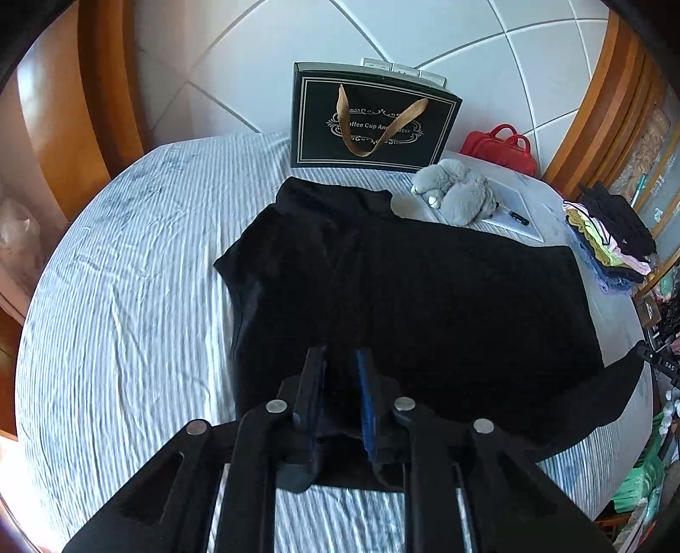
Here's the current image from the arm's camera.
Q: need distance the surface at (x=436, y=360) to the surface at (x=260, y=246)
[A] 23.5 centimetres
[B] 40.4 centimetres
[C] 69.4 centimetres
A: A
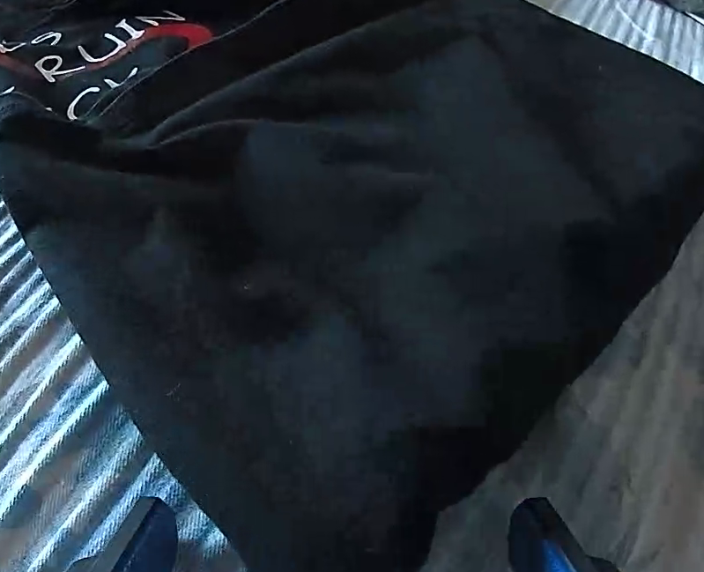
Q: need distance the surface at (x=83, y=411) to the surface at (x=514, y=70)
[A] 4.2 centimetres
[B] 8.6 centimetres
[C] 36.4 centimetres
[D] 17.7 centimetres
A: D
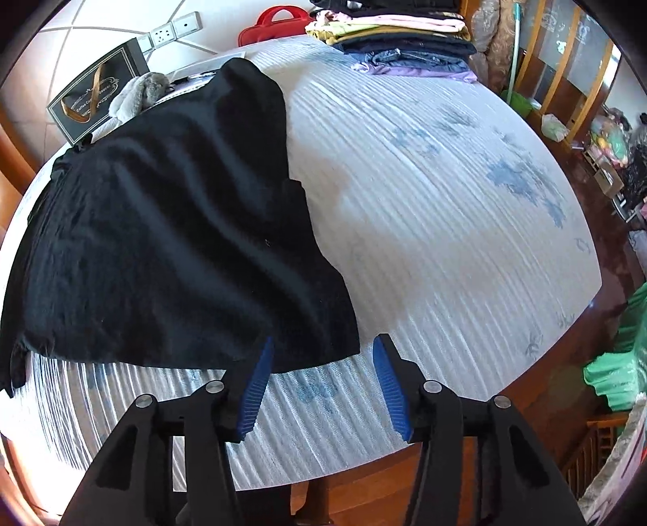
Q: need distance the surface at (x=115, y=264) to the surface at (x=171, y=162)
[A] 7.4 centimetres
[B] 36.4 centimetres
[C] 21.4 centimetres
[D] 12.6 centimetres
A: D
